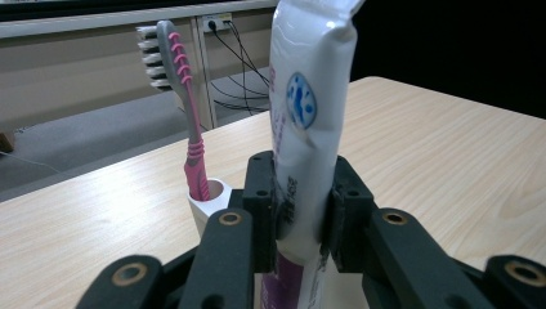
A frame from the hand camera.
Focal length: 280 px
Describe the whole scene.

A black gripper holds a mostly white tube with purple near its lower end above a light wooden table. Behind it, a pink and grey toothbrush stands in a small white holder. In the background there is a grey floor, a pale panel, and dark cables plugged into a socket.

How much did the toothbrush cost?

Can't tell from the photo.

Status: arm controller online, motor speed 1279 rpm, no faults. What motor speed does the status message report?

The reported motor speed is 1279 rpm.

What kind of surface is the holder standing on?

It is standing on a light-coloured tabletop with a wood grain.

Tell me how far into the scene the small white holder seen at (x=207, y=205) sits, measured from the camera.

I'd say 15.0 cm.

